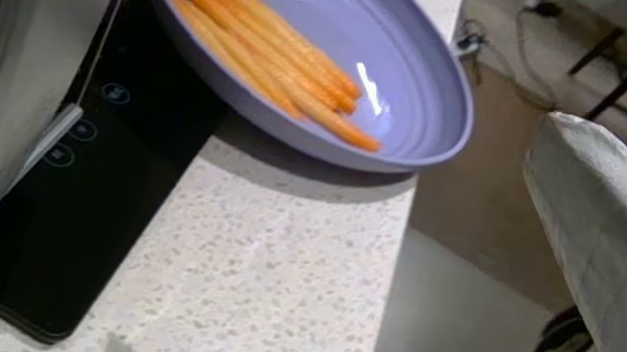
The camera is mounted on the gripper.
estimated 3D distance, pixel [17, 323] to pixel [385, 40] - 28.8 centimetres
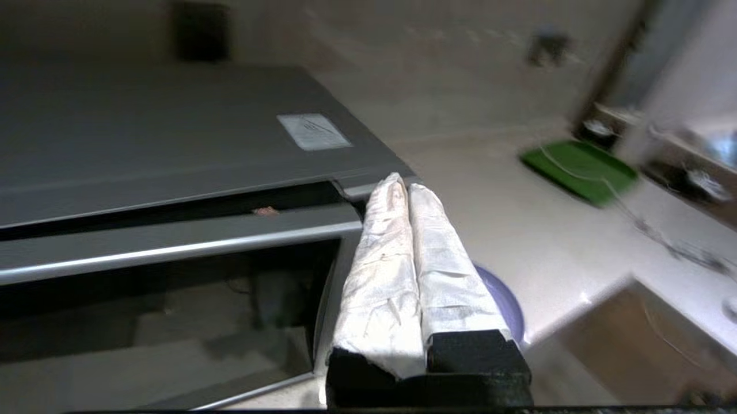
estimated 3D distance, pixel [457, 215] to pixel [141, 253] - 65.4 centimetres
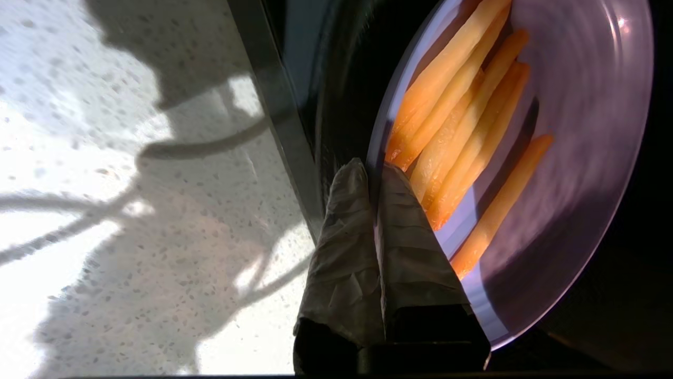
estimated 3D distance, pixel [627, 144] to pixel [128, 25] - 28.0 centimetres
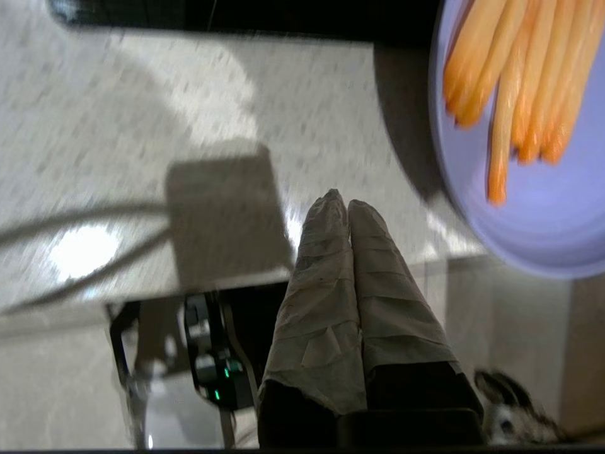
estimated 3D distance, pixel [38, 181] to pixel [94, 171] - 1.9 centimetres
